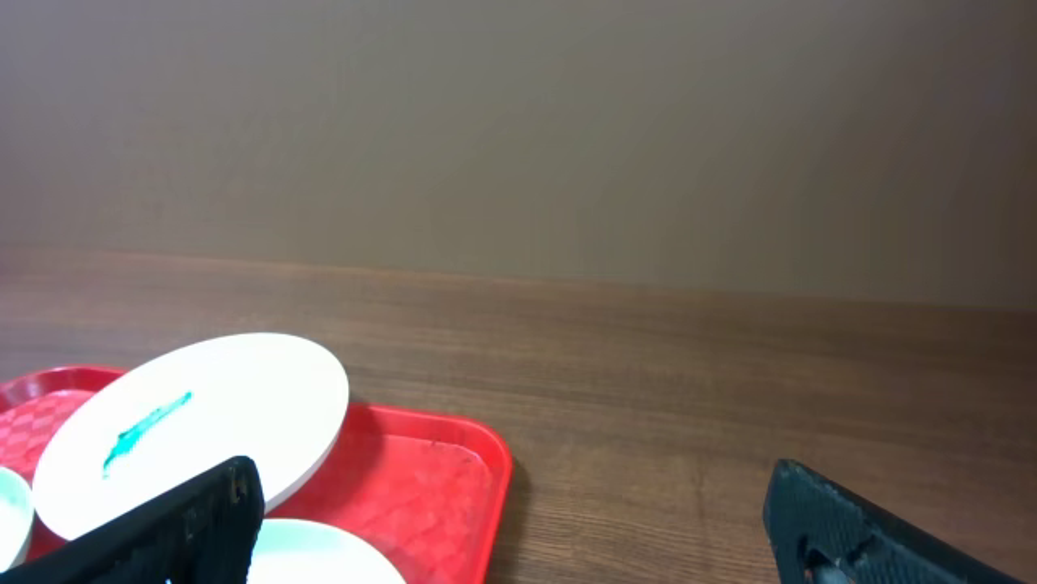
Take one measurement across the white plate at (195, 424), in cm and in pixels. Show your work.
True span ≈ 18.2 cm
Opposite edges: (42, 453), (347, 408)
Span in pixels = √((347 - 42)² + (453 - 408)²) = 308 px
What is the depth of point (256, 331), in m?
0.516
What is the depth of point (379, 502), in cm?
32.3
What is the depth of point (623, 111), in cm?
52.9
